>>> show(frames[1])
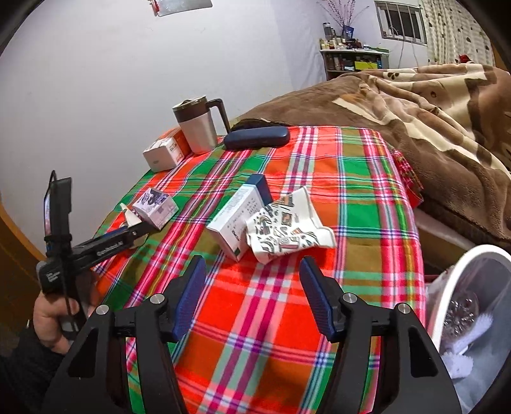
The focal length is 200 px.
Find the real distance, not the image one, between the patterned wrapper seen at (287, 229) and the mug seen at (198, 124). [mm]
340 millimetres
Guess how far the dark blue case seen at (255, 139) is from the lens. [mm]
402 millimetres
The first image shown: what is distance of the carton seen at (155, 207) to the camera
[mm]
277 millimetres
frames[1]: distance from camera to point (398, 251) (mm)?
170 millimetres
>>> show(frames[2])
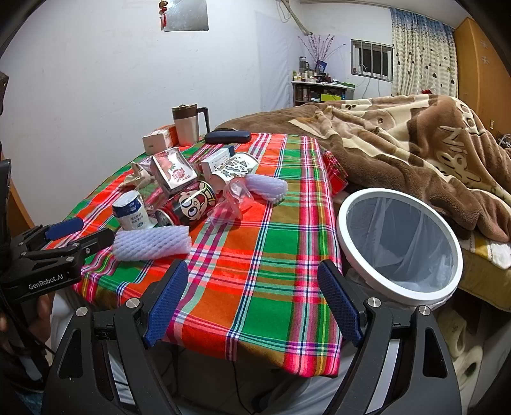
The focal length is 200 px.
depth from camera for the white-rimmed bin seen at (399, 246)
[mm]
330 millimetres
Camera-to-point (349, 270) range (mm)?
217 millimetres
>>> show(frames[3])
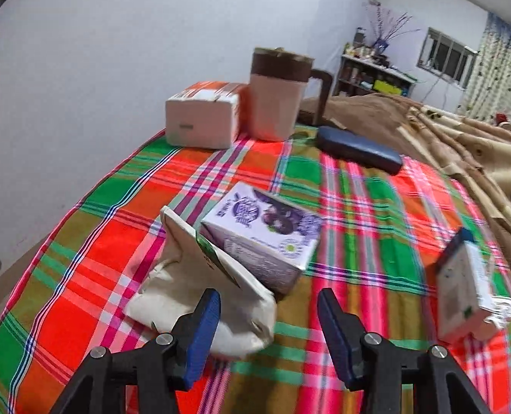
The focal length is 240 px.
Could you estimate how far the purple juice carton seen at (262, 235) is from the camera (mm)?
140 millimetres
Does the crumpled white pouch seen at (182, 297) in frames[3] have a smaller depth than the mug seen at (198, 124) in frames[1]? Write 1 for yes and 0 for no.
1
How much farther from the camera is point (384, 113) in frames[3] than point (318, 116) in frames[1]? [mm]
131 millimetres
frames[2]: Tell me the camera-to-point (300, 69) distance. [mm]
2042 millimetres
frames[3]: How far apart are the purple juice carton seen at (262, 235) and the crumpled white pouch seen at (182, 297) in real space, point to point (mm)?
60 millimetres
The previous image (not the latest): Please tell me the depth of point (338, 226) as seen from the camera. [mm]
253 millimetres
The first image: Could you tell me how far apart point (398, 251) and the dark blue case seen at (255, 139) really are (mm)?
338 millimetres
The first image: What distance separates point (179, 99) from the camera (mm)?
940 millimetres
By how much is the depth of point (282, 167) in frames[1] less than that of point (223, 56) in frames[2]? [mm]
882 millimetres
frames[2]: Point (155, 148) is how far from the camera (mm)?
567 millimetres
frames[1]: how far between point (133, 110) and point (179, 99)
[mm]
274 millimetres
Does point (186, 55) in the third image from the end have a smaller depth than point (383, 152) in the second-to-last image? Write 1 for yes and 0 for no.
0
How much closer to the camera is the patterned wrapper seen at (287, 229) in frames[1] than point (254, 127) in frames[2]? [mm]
489 millimetres
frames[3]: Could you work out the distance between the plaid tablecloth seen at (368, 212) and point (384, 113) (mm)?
562 millimetres
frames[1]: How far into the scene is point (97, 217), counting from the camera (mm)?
809 millimetres
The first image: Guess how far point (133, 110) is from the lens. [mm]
781 millimetres
